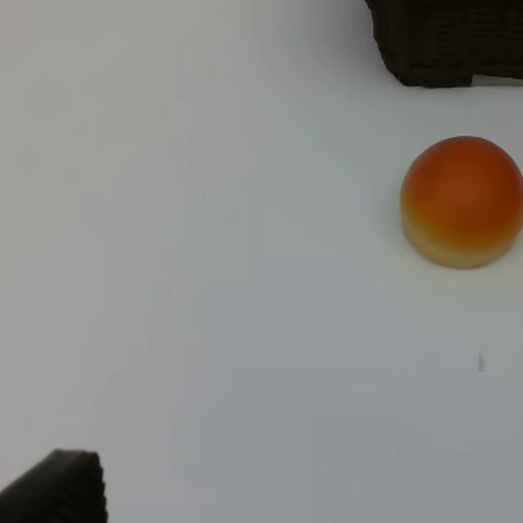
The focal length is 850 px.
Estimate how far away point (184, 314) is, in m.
0.434
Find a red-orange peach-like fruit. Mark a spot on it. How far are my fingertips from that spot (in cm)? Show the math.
Where the fingertips would meet: at (382, 473), depth ≈ 12.4 cm
Red-orange peach-like fruit: at (464, 200), depth ≈ 42.3 cm
Ahead = object depth - fingertip depth = 42.3 - 12.4 = 29.9 cm
Right of the fingertips ≈ 4.9 cm
Down from the fingertips ≈ -6.2 cm
Straight-line distance = √(ahead² + right² + down²) = √(29.9² + 4.9² + (-6.2)²) = 30.9 cm
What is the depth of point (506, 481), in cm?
38.7
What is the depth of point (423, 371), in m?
0.418
